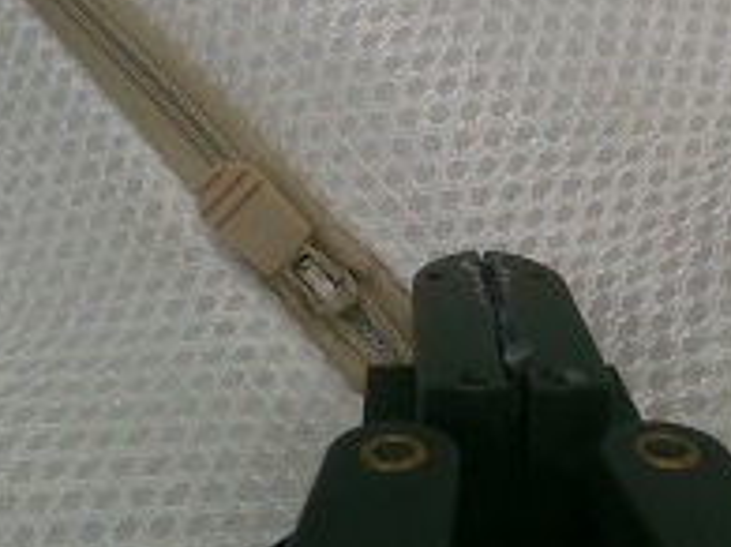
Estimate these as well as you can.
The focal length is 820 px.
**Question:** Give me the range from the camera to point (253, 541). Answer in cm. No need to be exact. Digits only.
**Answer:** 9

**Question:** Give me the range from the camera to point (627, 399). Answer in cm. No need to be exact. Digits only.
**Answer:** 8

**Question:** Give me the range from the camera to point (650, 316). Answer in cm. No need to be exact. Digits only.
**Answer:** 9

**Question:** Give me the range from the camera to point (1, 350). Answer in cm. No need to be exact. Digits only.
**Answer:** 11

